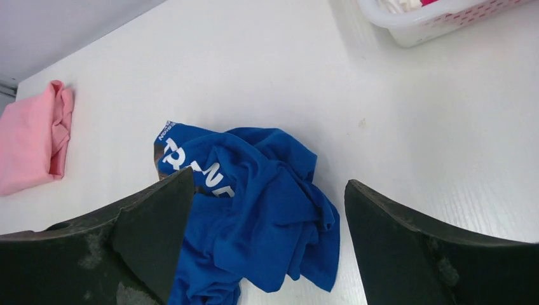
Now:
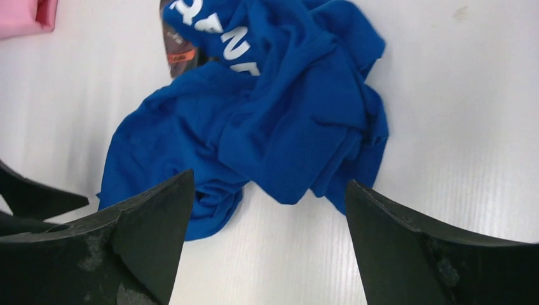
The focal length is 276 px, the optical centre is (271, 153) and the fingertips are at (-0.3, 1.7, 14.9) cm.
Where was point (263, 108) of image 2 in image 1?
[240, 220]
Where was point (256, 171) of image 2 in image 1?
[245, 268]
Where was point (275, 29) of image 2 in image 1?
[237, 167]
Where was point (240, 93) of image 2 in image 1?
[222, 208]
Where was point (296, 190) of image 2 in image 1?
[277, 279]
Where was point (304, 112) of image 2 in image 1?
[268, 220]
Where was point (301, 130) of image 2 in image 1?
[269, 233]
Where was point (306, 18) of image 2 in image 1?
[256, 154]
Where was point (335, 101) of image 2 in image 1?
[289, 207]
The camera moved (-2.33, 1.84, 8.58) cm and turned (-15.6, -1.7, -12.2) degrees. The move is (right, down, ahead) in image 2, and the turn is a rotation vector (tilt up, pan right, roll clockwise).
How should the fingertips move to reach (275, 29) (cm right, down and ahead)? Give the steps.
In image 1: (237, 167)
Lens distortion: small
Corrected for the turn = (237, 167) rotated by (15.6, 1.7, 12.2) degrees = (250, 85)
Disparity in y = 85 - 29 = 56 px
Pixels from centre = 85 - 153 = -68 px
Depth = (focal length * move down - pixels from centre * move ahead) / disparity = (276 * 1.84 - (-68) * 8.58) / 56 = (507.84 - (-583.44)) / 56 = 1091.28 / 56 = 19.5 cm
Right of the camera = (x - centre x) * depth / focal length = (275 - 271) * 19.5 / 276 = 0.3 cm
Down from the camera = (y - centre y) * depth / focal length = (29 - 153) * 19.5 / 276 = -8.8 cm
From the fingertips = (right, down, depth) - fingertips = (0.3, -8.8, 19.5) - (-0.3, 1.7, 14.9) = (0.6, -10.5, 4.6) cm
If I closed now, would that point be between the fingertips? no
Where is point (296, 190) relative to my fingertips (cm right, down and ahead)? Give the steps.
In image 1: (277, 279)
Lens distortion: small
Corrected for the turn = (277, 279) rotated by (15.6, 1.7, 12.2) degrees = (267, 196)
Disparity in x = 267 - 296 = -29 px
Pixels from centre = 267 - 271 = -4 px
Depth = (focal length * move right - pixels from centre * move ahead) / disparity = (276 * (-2.33) - (-4) * 8.58) / (-29) = (-643.08 - (-34.32)) / (-29) = -608.76 / (-29) = 21.0 cm
Right of the camera = (x - centre x) * depth / focal length = (296 - 271) * 21.0 / 276 = 1.9 cm
Down from the camera = (y - centre y) * depth / focal length = (190 - 153) * 21.0 / 276 = 2.8 cm
From the fingertips = (right, down, depth) - fingertips = (1.9, 2.8, 21.0) - (-0.3, 1.7, 14.9) = (2.2, 1.1, 6.1) cm
If I closed now, would that point be between the fingertips? no
